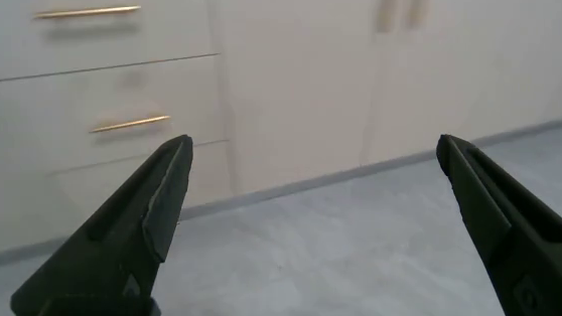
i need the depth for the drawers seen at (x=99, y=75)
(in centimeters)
approximately 63.3 centimeters
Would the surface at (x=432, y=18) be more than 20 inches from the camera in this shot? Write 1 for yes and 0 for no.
1
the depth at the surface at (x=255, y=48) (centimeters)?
approximately 70.7 centimeters
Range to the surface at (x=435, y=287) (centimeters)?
approximately 89.2 centimeters
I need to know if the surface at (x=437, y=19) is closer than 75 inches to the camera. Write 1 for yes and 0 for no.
1
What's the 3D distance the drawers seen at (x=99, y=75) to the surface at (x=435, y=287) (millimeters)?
approximately 968 millimeters
